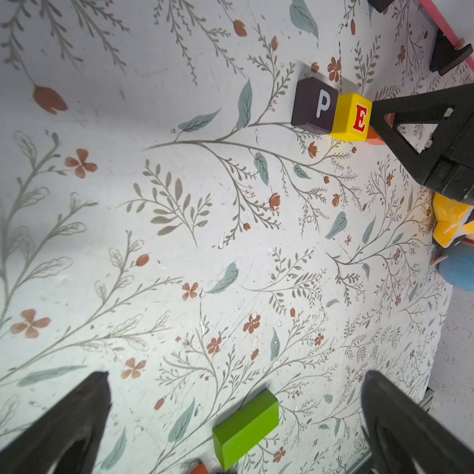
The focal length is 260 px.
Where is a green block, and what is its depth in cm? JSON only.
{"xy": [247, 427], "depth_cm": 21.8}
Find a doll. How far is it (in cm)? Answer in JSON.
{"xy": [469, 245], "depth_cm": 39.4}
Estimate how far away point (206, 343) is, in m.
0.19
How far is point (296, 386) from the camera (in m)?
0.27
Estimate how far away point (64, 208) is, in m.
0.13
